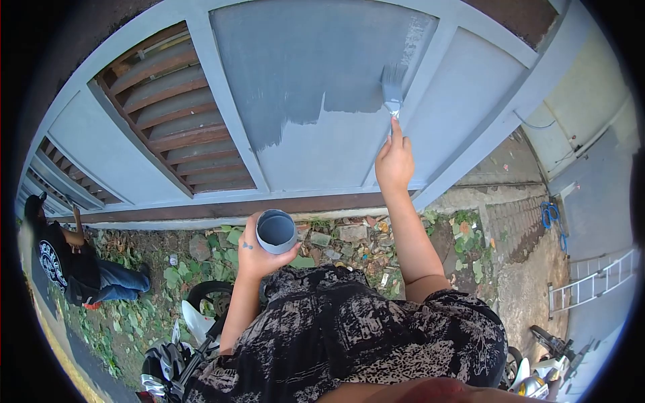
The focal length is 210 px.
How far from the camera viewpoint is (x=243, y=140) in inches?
21.84

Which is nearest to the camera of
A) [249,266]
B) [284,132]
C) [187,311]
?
[249,266]

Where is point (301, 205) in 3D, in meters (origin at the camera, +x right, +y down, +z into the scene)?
(-0.176, 0.034, 1.178)

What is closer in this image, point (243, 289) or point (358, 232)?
point (243, 289)

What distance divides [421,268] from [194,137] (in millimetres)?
747

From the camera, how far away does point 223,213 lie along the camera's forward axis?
1197mm

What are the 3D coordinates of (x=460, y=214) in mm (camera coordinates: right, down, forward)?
(1202, 142, 1652)

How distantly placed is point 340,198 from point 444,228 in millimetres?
1084

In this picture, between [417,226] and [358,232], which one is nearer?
[417,226]

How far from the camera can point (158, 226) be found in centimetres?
119.9

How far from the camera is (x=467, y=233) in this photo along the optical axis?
162.9 centimetres

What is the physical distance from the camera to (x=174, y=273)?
122.4 centimetres

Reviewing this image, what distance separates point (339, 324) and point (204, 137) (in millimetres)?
647

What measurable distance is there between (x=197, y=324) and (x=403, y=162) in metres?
1.124

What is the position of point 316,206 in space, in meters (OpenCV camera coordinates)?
(-0.087, 0.040, 1.212)

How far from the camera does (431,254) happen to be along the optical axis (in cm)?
40.4

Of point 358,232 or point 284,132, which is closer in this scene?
point 284,132

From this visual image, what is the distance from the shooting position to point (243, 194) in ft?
2.945

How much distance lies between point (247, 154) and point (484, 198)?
2150mm

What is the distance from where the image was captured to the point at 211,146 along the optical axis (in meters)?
0.629

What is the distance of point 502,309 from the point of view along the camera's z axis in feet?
4.577

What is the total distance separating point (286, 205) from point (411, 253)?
2.852 ft

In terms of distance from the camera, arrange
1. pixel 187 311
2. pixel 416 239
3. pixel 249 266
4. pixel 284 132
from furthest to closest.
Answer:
pixel 187 311 > pixel 284 132 > pixel 416 239 > pixel 249 266
